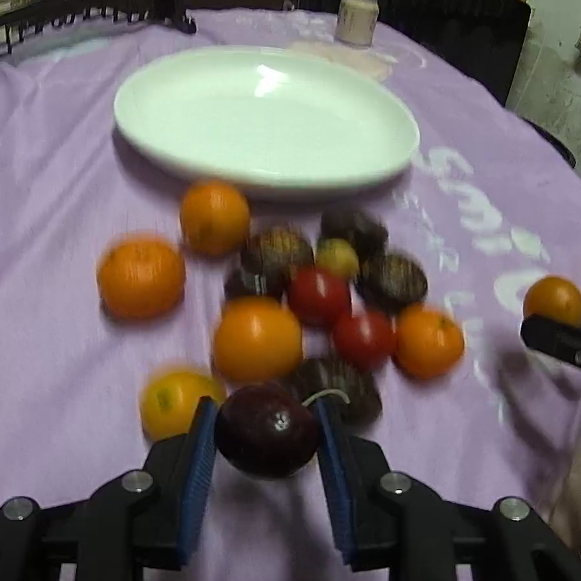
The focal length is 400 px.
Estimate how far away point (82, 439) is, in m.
0.155
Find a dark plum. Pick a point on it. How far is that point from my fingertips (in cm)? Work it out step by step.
Where the fingertips would meet: at (263, 409), depth ≈ 13.1 cm
Dark plum: at (268, 440), depth ≈ 10.2 cm
Forward = object depth − fingertip depth = 10.2 − 13.1 = -2.9 cm
Right of the fingertips ≈ 0.1 cm
Down from the fingertips ≈ 0.1 cm
Total distance = √(forward² + right² + down²) = √((-2.9)² + 0.1² + 0.1²) = 2.9 cm
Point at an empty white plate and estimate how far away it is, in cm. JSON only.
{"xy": [161, 107], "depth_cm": 31.8}
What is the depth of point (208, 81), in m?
0.358
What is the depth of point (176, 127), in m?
0.303
